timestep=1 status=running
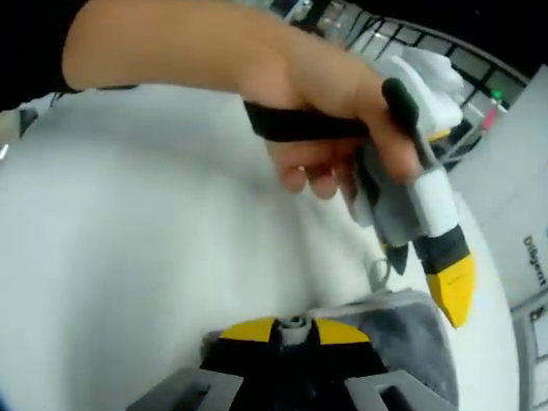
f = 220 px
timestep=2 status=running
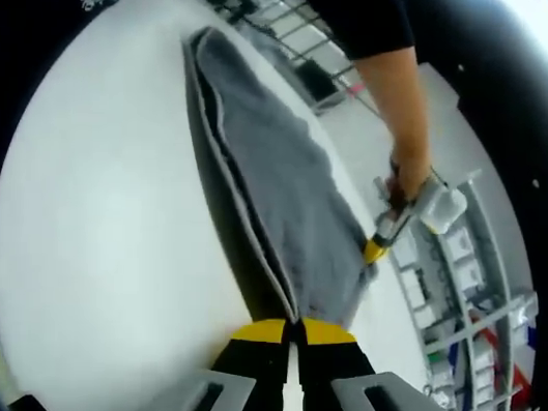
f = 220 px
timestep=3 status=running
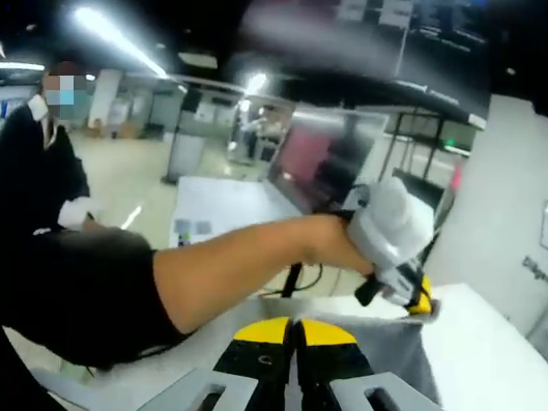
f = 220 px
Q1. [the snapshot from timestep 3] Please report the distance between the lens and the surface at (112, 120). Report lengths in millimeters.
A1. 3135 mm

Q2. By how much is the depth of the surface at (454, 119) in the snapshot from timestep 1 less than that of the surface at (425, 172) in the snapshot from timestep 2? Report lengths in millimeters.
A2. 168 mm

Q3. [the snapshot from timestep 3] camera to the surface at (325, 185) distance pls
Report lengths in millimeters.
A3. 383 mm

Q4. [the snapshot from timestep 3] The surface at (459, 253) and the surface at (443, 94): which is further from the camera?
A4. the surface at (459, 253)

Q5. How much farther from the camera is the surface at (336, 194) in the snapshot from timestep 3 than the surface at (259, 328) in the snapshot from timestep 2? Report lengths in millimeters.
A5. 263 mm

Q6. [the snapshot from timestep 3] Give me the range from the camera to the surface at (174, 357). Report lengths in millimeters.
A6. 220 mm

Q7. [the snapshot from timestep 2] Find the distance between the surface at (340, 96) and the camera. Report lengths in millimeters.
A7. 2576 mm

